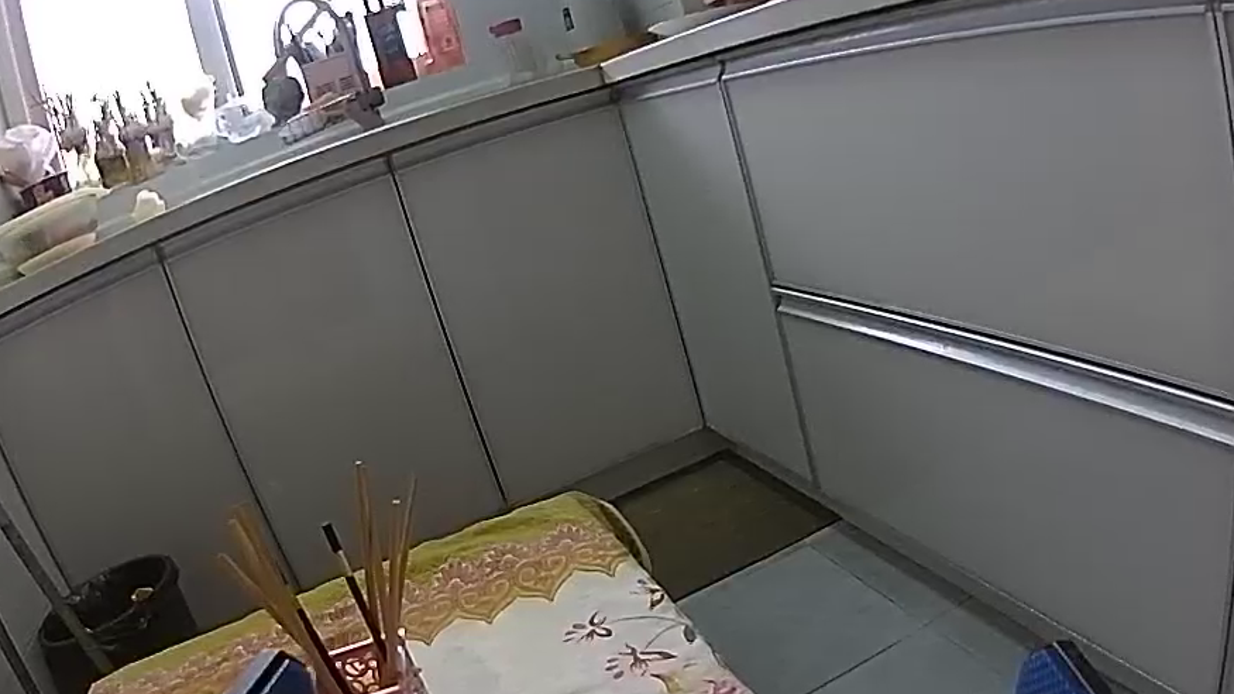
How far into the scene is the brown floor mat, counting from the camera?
148.9 cm

